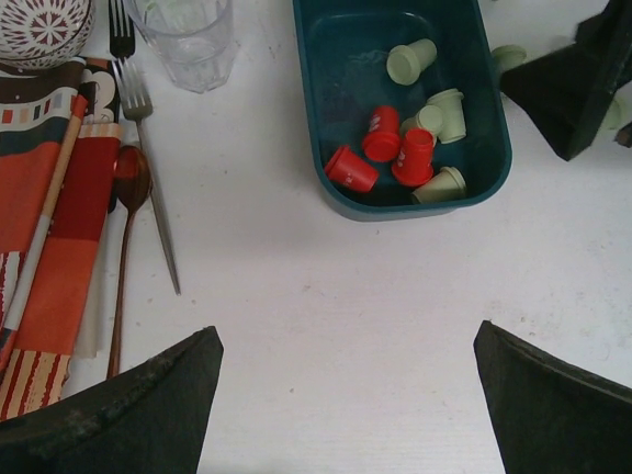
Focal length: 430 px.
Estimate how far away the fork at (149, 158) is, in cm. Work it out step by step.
Physical size ≈ 19.5 cm
Edge pixels: (125, 59), (174, 255)
Size in the image = sqrt((174 - 125)^2 + (255 - 59)^2) = 202 px
Depth = focal length * physical size / size in the image = 430 * 19.5 / 202 = 41.5 cm
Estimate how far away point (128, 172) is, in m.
0.38
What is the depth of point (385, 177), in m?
0.41
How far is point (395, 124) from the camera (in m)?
0.39
